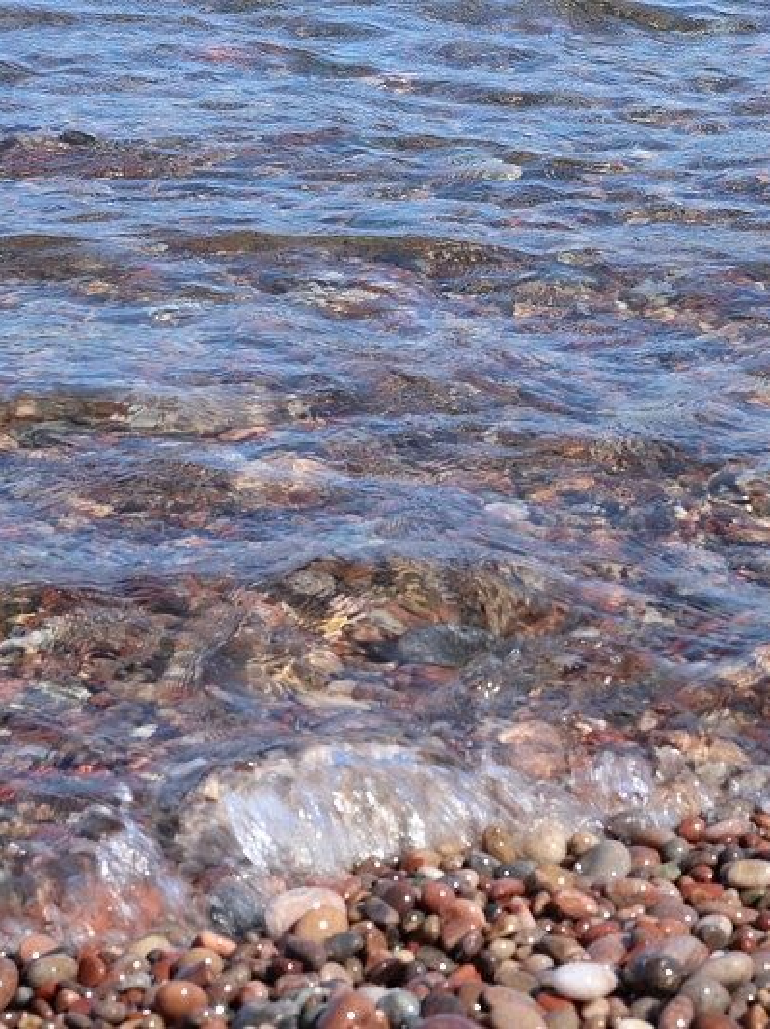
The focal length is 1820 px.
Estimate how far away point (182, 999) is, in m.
3.389
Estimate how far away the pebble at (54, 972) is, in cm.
348.0
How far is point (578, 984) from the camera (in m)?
3.457
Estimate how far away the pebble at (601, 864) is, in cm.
396.9
